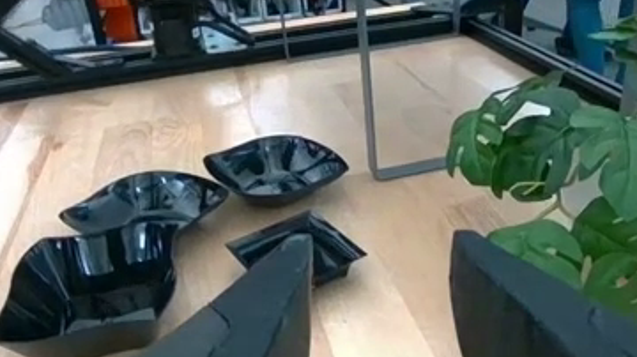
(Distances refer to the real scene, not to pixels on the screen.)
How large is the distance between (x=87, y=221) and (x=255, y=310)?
330 millimetres

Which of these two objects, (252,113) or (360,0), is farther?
(252,113)

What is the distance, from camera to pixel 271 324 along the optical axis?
0.070 meters

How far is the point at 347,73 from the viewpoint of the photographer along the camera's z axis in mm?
640

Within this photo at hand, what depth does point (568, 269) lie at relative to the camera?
0.800 ft

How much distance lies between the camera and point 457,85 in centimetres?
58.2

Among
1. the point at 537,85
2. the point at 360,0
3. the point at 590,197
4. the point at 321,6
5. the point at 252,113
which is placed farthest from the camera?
the point at 321,6

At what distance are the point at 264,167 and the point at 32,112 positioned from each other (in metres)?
0.327

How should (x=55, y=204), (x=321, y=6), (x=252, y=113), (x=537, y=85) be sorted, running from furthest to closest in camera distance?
(x=321, y=6)
(x=252, y=113)
(x=55, y=204)
(x=537, y=85)

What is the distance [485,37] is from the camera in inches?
27.17

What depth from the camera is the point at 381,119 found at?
20.54 inches

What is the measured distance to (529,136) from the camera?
0.946 ft

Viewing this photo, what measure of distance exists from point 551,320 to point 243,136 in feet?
1.508

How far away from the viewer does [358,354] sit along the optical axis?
0.931 feet

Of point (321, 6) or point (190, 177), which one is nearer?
point (190, 177)

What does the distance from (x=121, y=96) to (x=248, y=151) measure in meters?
0.263

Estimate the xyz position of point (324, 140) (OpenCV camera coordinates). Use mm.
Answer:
(5, -33, 495)

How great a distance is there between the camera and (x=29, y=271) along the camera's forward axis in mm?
316

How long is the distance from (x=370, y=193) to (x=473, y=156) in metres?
0.115

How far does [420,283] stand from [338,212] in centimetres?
9.0

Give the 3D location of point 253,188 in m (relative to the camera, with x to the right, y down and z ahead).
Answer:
(-0.046, 0.007, 0.407)

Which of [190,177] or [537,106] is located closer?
[537,106]

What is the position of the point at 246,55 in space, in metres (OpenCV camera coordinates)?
(-0.086, -0.148, 0.687)
